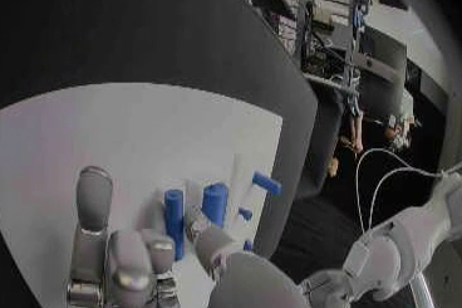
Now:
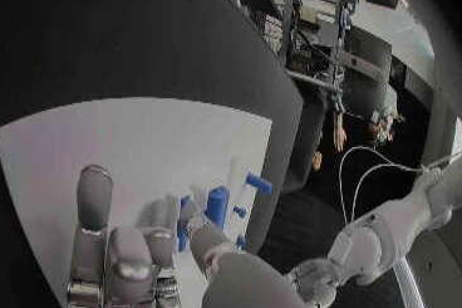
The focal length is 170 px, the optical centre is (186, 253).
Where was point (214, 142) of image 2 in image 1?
[212, 134]
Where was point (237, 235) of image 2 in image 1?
[245, 240]
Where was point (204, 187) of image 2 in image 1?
[199, 183]
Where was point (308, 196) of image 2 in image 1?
[324, 204]
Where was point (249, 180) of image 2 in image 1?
[256, 180]
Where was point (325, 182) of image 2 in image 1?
[343, 191]
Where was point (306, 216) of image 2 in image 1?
[321, 225]
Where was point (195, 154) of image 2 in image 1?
[188, 146]
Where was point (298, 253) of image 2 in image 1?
[311, 262]
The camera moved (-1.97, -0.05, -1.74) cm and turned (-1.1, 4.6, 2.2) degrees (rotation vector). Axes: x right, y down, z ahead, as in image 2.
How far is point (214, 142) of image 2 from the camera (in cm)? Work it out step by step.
Match in image 1: (212, 134)
Lens distortion: too large to triangulate
Depth ≈ 16.3 cm
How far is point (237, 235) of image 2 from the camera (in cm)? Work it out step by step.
Match in image 1: (245, 240)
Lens distortion: small
Corrected for the turn = (245, 240) rotated by (1.1, -4.6, -2.2) degrees = (230, 235)
Shift in x = 230 − 237 = -7 px, too small to triangulate
Depth ≈ 35.7 cm
